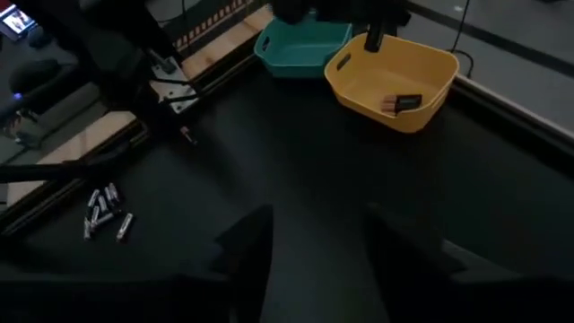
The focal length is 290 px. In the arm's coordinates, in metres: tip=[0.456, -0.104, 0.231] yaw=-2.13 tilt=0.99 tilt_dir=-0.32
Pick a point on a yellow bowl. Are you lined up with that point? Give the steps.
Yellow bowl: pixel (392, 79)
Spot straight below the gripper: (375, 301)
Gap right in the image ~ 0.071 m
Gap up in the image ~ 0.298 m
Image right, in the arm's axes = (cos(yaw), sin(yaw)) = (cos(-2.13), sin(-2.13)) = (-0.531, -0.848)
Image up, in the arm's axes = (-sin(yaw), cos(yaw)) = (0.848, -0.531)
Move = gap right * image right + gap up * image up = 0.071 * (-0.531, -0.848) + 0.298 * (0.848, -0.531) = (0.215, -0.218) m
Goal = tip + move = (0.456, -0.104) + (0.215, -0.218) = (0.671, -0.322) m
Distance to move = sqrt(0.215**2 + (-0.218)**2) = 0.306 m
Lined up (within 0.02 m)? 0.306 >= 0.02, so no
